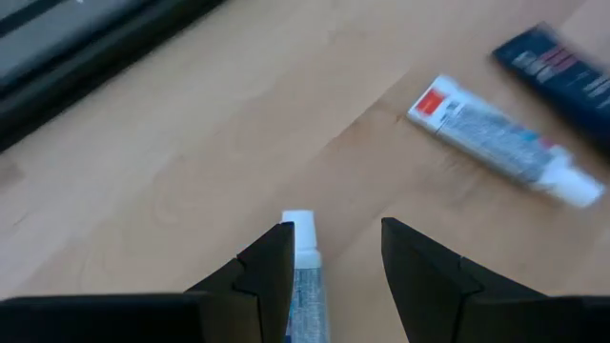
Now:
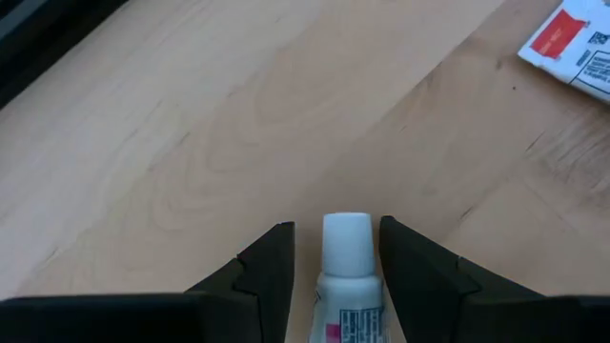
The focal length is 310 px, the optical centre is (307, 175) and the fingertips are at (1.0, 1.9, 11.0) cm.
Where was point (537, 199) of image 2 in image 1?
[421, 205]
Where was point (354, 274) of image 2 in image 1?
[303, 247]
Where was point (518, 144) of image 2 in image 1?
[408, 170]
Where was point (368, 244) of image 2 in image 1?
[313, 229]
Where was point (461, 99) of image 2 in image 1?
[374, 139]
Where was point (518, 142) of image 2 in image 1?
[409, 169]
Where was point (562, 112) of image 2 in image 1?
[434, 150]
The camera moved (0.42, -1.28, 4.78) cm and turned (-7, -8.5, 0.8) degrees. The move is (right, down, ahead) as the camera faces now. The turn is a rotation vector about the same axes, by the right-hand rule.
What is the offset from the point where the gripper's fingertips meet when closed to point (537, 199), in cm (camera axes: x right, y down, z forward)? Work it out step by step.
Same point in image 1: (421, 205)
Lens distortion: small
Corrected for the turn = (421, 205) rotated by (7, 8.5, -0.8) degrees = (476, 166)
Disparity in x = 476 - 537 = -61 px
Pixels from centre = 476 - 307 = 169 px
Depth = (focal length * move right - pixels from centre * move ahead) / disparity = (310 * 0.42 - 169 * 4.78) / (-61) = (130.2 - 807.82) / (-61) = -677.62 / (-61) = 11.1 cm
Right of the camera = (x - centre x) * depth / focal length = (537 - 307) * 11.1 / 310 = 8.2 cm
Down from the camera = (y - centre y) * depth / focal length = (199 - 175) * 11.1 / 310 = 0.9 cm
Offset = (right, down, depth) - fingertips = (8.2, 0.9, 11.1) - (1.0, 1.9, 11.0) = (7.2, -1.0, 0.1) cm
Would closing now pinch that exact spot? no
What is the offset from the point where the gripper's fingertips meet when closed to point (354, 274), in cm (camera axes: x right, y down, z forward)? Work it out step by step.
Same point in image 1: (303, 247)
Lens distortion: small
Corrected for the turn = (303, 247) rotated by (7, 8.5, -0.8) degrees = (350, 208)
Disparity in y = 208 - 274 = -66 px
Pixels from centre = 208 - 175 = 33 px
Depth = (focal length * move down - pixels from centre * move ahead) / disparity = (310 * (-1.28) - 33 * 4.78) / (-66) = (-396.8 - 157.74) / (-66) = -554.54 / (-66) = 8.4 cm
Right of the camera = (x - centre x) * depth / focal length = (354 - 307) * 8.4 / 310 = 1.3 cm
Down from the camera = (y - centre y) * depth / focal length = (274 - 175) * 8.4 / 310 = 2.7 cm
Offset = (right, down, depth) - fingertips = (1.3, 2.7, 8.4) - (1.0, 1.9, 11.0) = (0.3, 0.8, -2.6) cm
Would closing now pinch that exact spot? maybe
